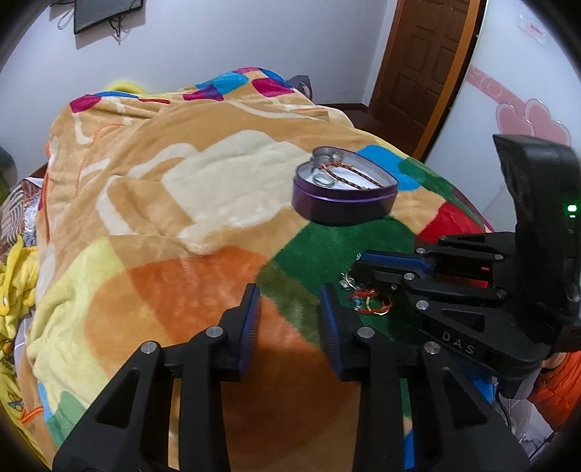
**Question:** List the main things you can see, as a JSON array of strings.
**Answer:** ["multicoloured blanket", "purple container", "small items on the blanket", "black gripper", "red sleeve", "pink heart shapes", "brown wooden frame", "white wall"]

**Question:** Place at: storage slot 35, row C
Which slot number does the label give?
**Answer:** Slot 35

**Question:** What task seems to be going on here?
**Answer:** A black gripper seems to be picking up or putting down small items beside an open container.

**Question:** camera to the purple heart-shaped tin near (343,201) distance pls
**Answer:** about 17.7cm

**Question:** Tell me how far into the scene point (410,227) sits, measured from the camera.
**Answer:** about 20.0cm

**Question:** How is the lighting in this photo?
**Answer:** Bright and even

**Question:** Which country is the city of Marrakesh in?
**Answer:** Marrakesh is in Morocco.

